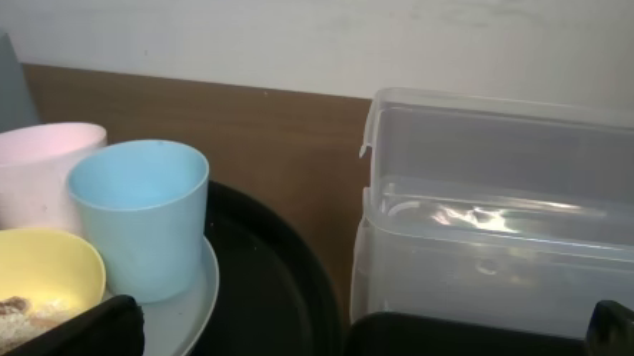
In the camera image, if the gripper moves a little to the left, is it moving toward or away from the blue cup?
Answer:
toward
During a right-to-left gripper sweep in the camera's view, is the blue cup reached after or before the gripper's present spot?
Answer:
after
